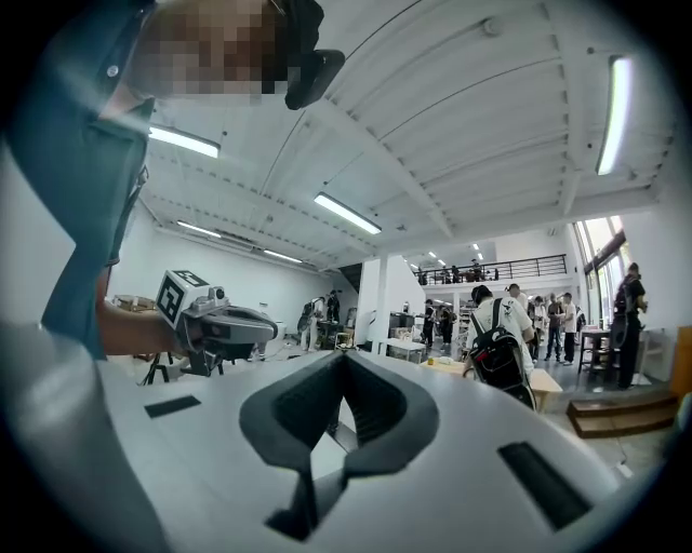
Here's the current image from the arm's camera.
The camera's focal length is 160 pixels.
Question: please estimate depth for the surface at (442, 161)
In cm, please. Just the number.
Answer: 141

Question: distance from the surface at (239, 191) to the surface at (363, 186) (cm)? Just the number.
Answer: 199

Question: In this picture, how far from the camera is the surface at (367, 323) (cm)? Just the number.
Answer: 426

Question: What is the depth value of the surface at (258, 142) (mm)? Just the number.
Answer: 1395

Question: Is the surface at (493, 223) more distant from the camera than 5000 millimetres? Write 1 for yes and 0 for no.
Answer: 0

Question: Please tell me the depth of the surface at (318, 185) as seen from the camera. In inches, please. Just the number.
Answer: 83

